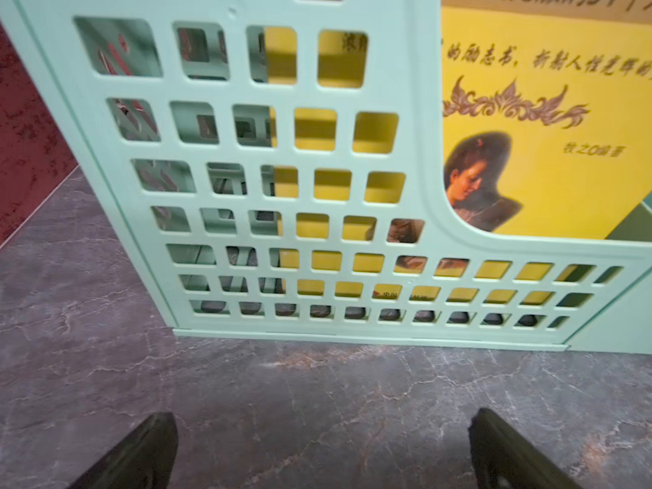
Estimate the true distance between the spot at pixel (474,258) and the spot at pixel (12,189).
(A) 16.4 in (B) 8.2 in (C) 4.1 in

(A)

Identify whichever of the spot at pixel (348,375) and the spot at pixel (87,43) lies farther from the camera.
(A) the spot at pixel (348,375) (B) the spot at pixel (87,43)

(A)

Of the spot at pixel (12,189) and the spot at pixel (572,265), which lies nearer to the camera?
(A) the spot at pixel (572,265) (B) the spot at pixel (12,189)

(A)

